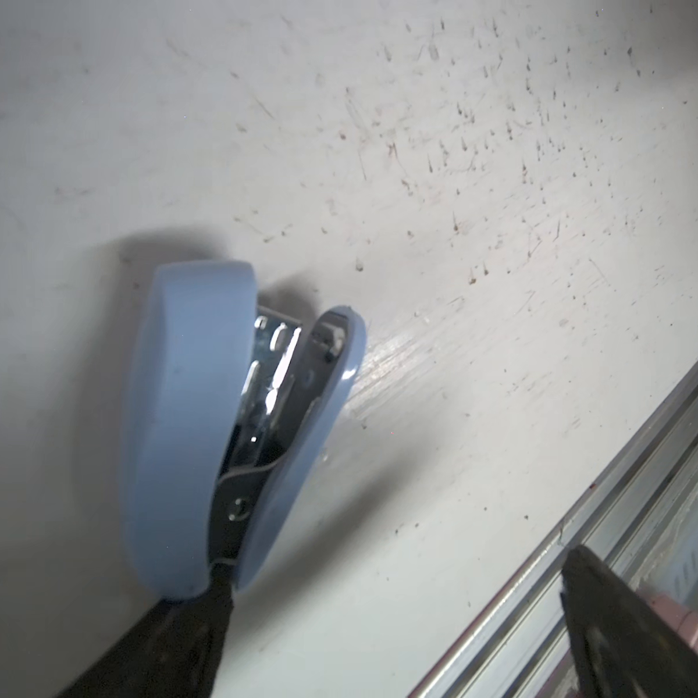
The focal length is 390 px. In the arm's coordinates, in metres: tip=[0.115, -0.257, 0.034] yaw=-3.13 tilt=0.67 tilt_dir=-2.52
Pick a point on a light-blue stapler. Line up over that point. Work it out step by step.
Light-blue stapler: at (202, 423)
Going straight down, the gripper lands at: (344, 518)
Gap right in the picture ≈ -0.040 m
Gap up in the picture ≈ 0.039 m
Picture right, in the arm's axes = (cos(yaw), sin(yaw)) = (cos(-3.13), sin(-3.13)) = (-1.000, -0.012)
Picture up, in the arm's axes = (-sin(yaw), cos(yaw)) = (0.012, -1.000)
Move = gap right × picture right + gap up × picture up = -0.040 × (-1.000, -0.012) + 0.039 × (0.012, -1.000) = (0.040, -0.039) m
Goal = tip + move = (0.115, -0.257) + (0.040, -0.039) = (0.155, -0.296) m
Length of the move = √(0.040² + (-0.039)²) = 0.056 m
Lined up before the move (within 0.02 m)? 0.056 ≥ 0.02, so no
